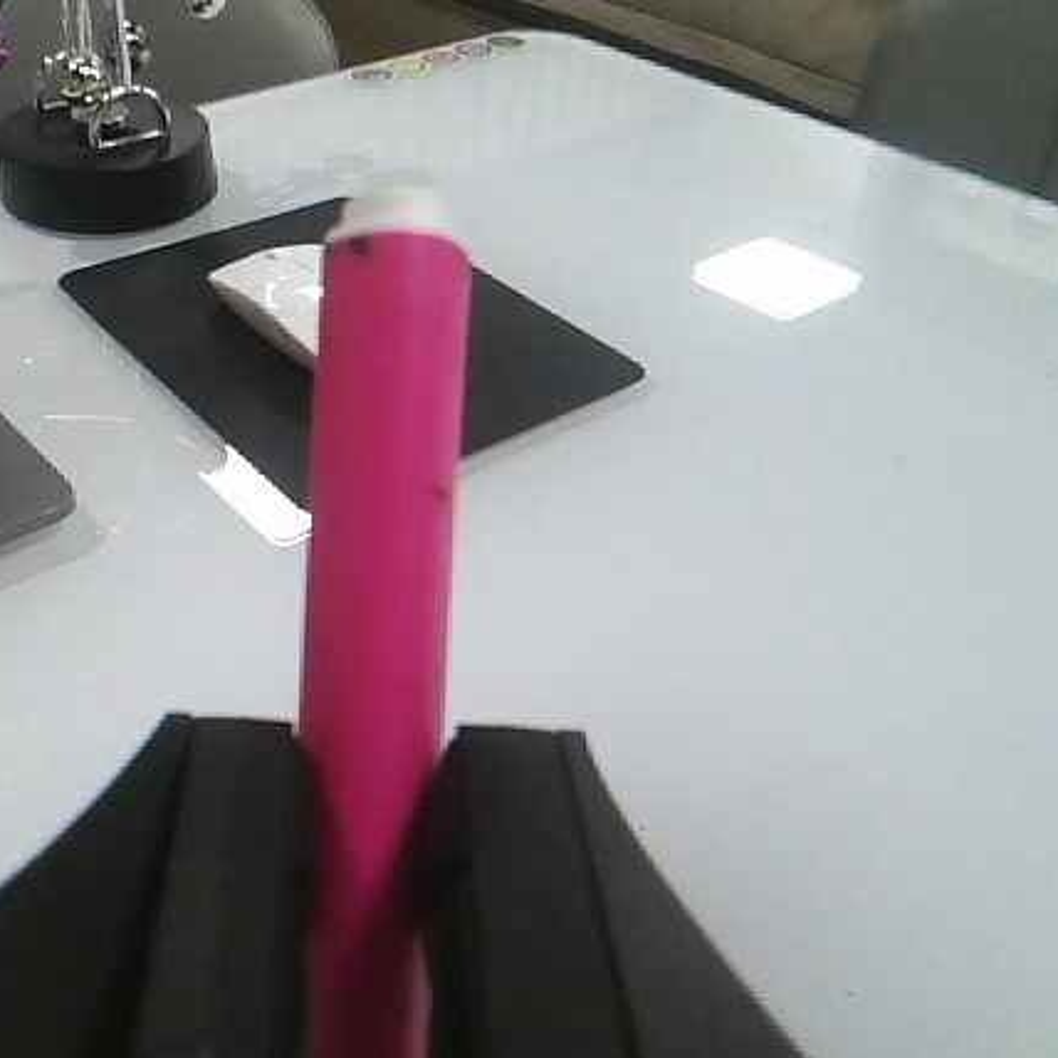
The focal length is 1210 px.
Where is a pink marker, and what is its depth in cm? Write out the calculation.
Location: (399, 273)
Endpoints: (303, 684), (444, 691)
Apparent span = sqrt((444 - 303)^2 + (691 - 684)^2) = 141 px
Physical span: about 1.3 cm
Distance from the camera = focal length * physical span / apparent span = 1210 * 1.3 / 141 = 11.2 cm
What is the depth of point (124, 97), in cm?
57.1
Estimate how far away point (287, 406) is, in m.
0.457
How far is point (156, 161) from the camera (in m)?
0.563
